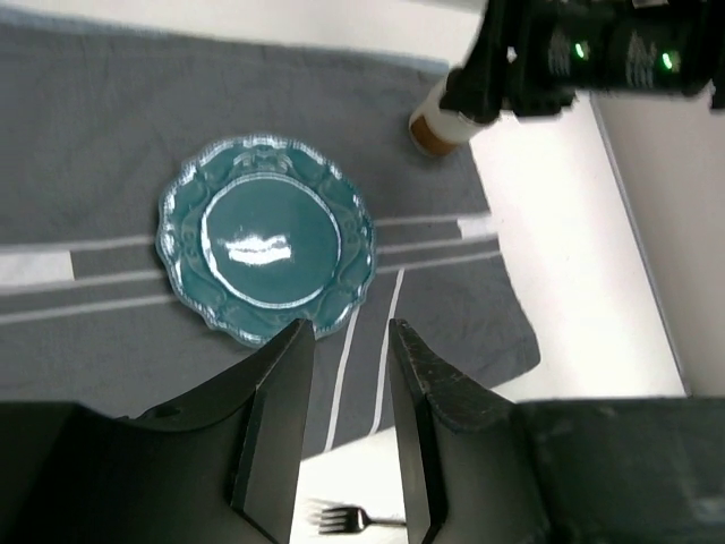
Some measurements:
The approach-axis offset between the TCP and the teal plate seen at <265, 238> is 21.3 centimeters.
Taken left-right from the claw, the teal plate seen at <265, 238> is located 8.8 centimeters to the left.
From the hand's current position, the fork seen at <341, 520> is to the left.
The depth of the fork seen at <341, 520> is 40.1 centimeters.
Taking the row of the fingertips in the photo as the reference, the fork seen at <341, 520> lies below it.
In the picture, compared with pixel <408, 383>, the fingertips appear higher.
